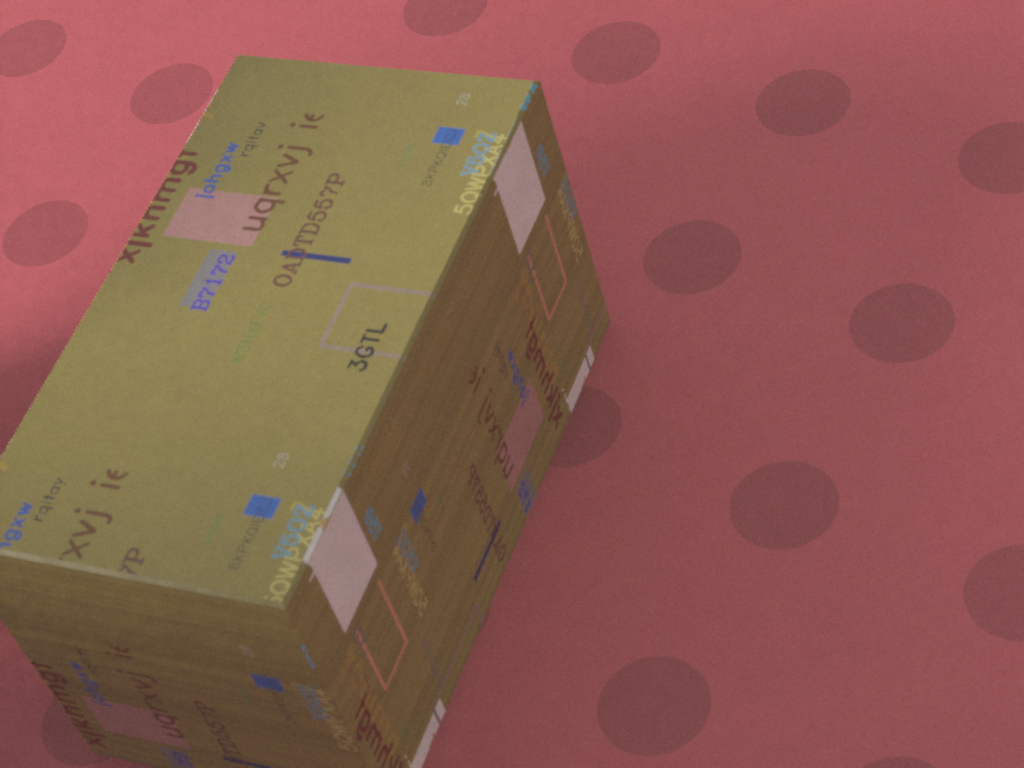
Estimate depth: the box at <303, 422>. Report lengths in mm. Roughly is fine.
It's 409 mm away.

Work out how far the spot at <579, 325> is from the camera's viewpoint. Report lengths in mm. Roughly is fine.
Roughly 490 mm.

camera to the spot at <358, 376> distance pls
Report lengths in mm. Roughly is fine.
Roughly 413 mm from the viewpoint.

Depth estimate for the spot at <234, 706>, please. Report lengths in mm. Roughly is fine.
The depth is 422 mm.

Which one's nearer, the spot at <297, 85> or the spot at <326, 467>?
The spot at <326, 467> is in front.

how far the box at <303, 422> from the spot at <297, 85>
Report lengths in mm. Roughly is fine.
I'd say 89 mm.

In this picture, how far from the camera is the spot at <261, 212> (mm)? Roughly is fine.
446 mm or so.

